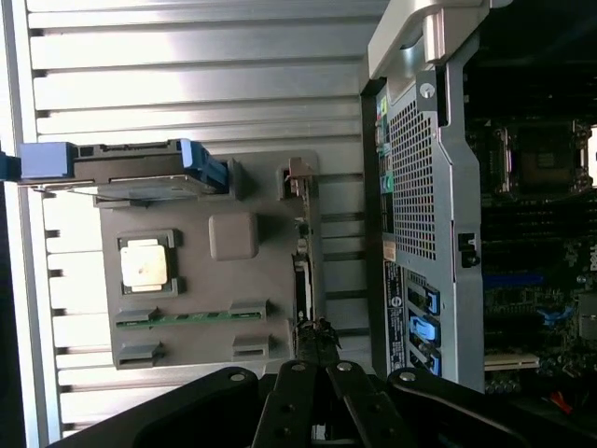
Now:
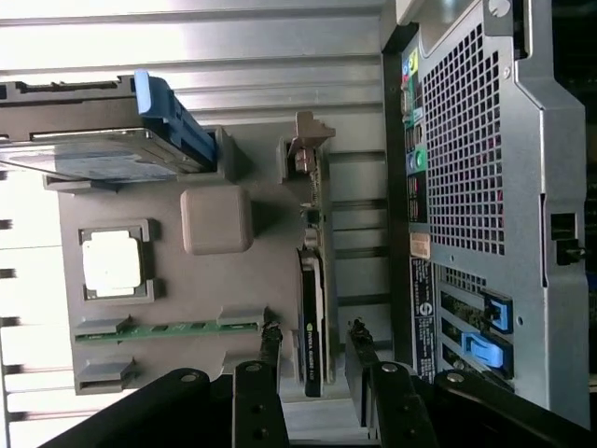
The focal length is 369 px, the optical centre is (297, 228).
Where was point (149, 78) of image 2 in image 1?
[191, 143]
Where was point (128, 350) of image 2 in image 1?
[157, 334]
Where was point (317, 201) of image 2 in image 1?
[307, 217]
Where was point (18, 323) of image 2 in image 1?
[65, 313]
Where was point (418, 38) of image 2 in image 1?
[386, 89]
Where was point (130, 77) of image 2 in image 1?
[176, 141]
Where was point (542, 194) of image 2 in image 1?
[452, 220]
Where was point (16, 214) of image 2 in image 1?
[64, 225]
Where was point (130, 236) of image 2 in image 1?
[158, 243]
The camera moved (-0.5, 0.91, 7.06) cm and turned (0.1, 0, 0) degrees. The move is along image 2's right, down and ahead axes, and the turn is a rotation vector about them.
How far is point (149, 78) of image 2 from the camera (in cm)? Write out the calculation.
In image 1: (191, 143)
Lens distortion: small
Corrected for the turn = (191, 143) rotated by (-0.1, 0, 0) degrees = (191, 144)
Parallax in y = 144 - 78 = 66 px
Pixels from centre = 144 - 228 = -84 px
Depth = (focal length * move down - pixels from centre * move ahead) / parallax = (369 * 0.91 - (-84) * 7.06) / 66 = (335.79 - (-593.04)) / 66 = 928.83 / 66 = 14.1 cm
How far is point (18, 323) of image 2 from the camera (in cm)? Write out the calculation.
In image 1: (65, 313)
Lens distortion: small
Corrected for the turn = (65, 313) rotated by (-0.1, 0, 0) degrees = (65, 314)
Parallax in x = 65 - 18 = 47 px
Pixels from centre = 65 - 297 = -232 px
Depth = (focal length * move right - pixels from centre * move ahead) / parallax = (369 * (-0.5) - (-232) * 7.06) / 47 = (-184.5 - (-1637.92)) / 47 = 1453.42 / 47 = 30.9 cm
